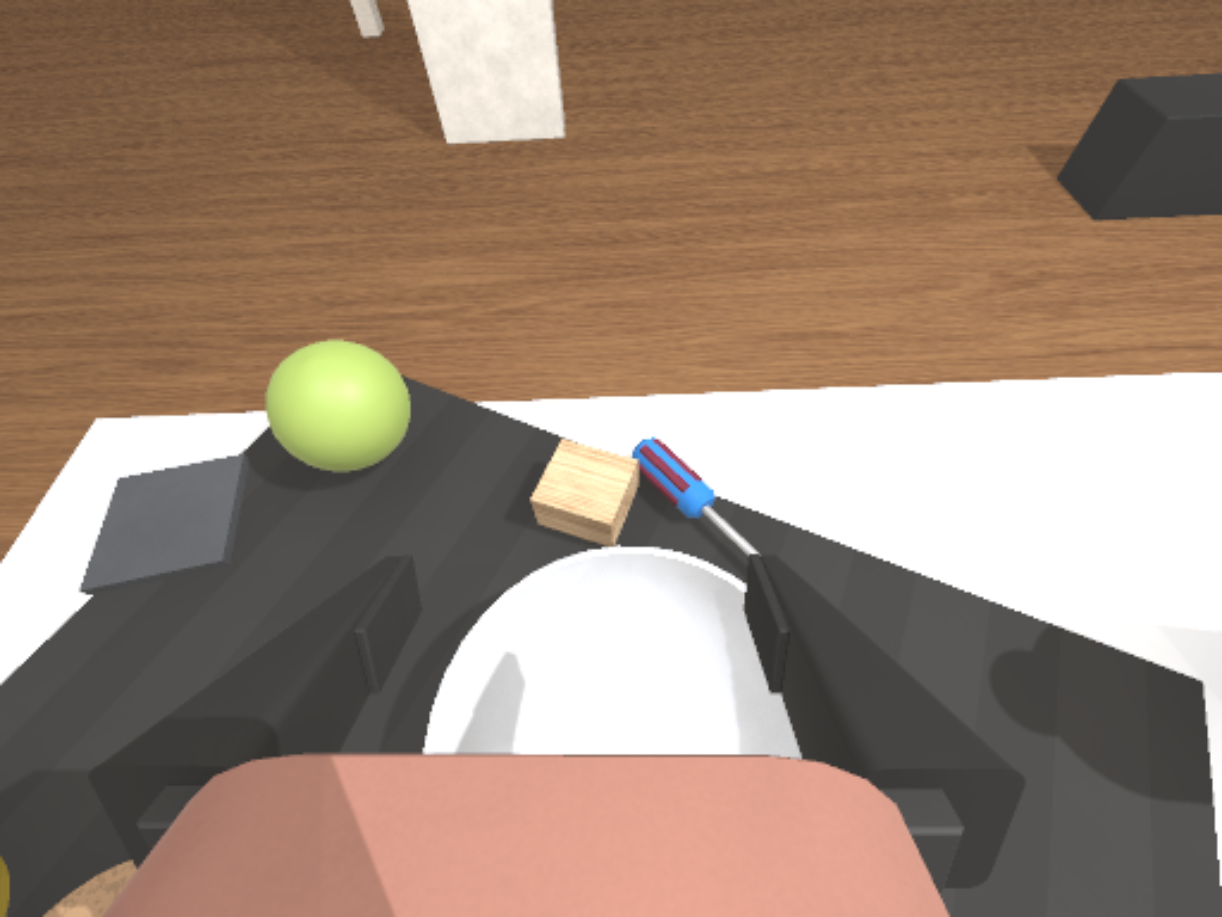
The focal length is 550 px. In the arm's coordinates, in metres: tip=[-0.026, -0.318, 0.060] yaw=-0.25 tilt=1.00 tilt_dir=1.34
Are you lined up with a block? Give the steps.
Block: at (585, 493)
Spot straight below the gripper: (606, 692)
Error right in the image ~ -0.010 m
Error up in the image ~ 0.084 m
Image right, in the arm's axes = (cos(yaw), sin(yaw)) = (cos(-0.25), sin(-0.25)) = (0.969, -0.247)
Image up, in the arm's axes = (-sin(yaw), cos(yaw)) = (0.247, 0.969)
Move = error right * image right + error up * image up = -0.010 * (0.969, -0.247) + 0.084 * (0.247, 0.969) = (0.011, 0.084) m
New position = tip + move = (-0.026, -0.318) + (0.011, 0.084) = (-0.015, -0.234) m
Distance to move = sqrt(0.011**2 + 0.084**2) = 0.085 m
Lined up (within 0.02 m)? 0.085 >= 0.02, so no
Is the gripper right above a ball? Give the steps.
Ball: at (337, 404)
Spot straight below the gripper: (606, 692)
Error right in the image ~ -0.122 m
Error up in the image ~ 0.114 m
Image right, in the arm's axes = (cos(yaw), sin(yaw)) = (cos(-0.25), sin(-0.25)) = (0.969, -0.247)
Image up, in the arm's axes = (-sin(yaw), cos(yaw)) = (0.247, 0.969)
Move = error right * image right + error up * image up = -0.122 * (0.969, -0.247) + 0.114 * (0.247, 0.969) = (-0.090, 0.141) m
New position = tip + move = (-0.026, -0.318) + (-0.090, 0.141) = (-0.116, -0.177) m
Distance to move = sqrt((-0.090)**2 + 0.141**2) = 0.167 m
Lined up (within 0.02 m)? 0.167 >= 0.02, so no
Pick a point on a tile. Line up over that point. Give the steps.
Tile: at (168, 524)
Spot straight below the gripper: (606, 692)
Error right in the image ~ -0.224 m
Error up in the image ~ 0.081 m
Image right, in the arm's axes = (cos(yaw), sin(yaw)) = (cos(-0.25), sin(-0.25)) = (0.969, -0.247)
Image up, in the arm's axes = (-sin(yaw), cos(yaw)) = (0.247, 0.969)
Move = error right * image right + error up * image up = -0.224 * (0.969, -0.247) + 0.081 * (0.247, 0.969) = (-0.197, 0.134) m
New position = tip + move = (-0.026, -0.318) + (-0.197, 0.134) = (-0.223, -0.184) m
Distance to move = sqrt((-0.197)**2 + 0.134**2) = 0.238 m
Lined up to begin with (within 0.02 m)? 0.238 >= 0.02, so no
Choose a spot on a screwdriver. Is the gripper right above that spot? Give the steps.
Screwdriver: at (681, 485)
Spot straight below the gripper: (606, 692)
Error right in the image ~ 0.036 m
Error up in the image ~ 0.091 m
Image right, in the arm's axes = (cos(yaw), sin(yaw)) = (cos(-0.25), sin(-0.25)) = (0.969, -0.247)
Image up, in the arm's axes = (-sin(yaw), cos(yaw)) = (0.247, 0.969)
Move = error right * image right + error up * image up = 0.036 * (0.969, -0.247) + 0.091 * (0.247, 0.969) = (0.057, 0.079) m
New position = tip + move = (-0.026, -0.318) + (0.057, 0.079) = (0.031, -0.239) m
Distance to move = sqrt(0.057**2 + 0.079**2) = 0.097 m
Lined up (within 0.02 m)? 0.097 >= 0.02, so no
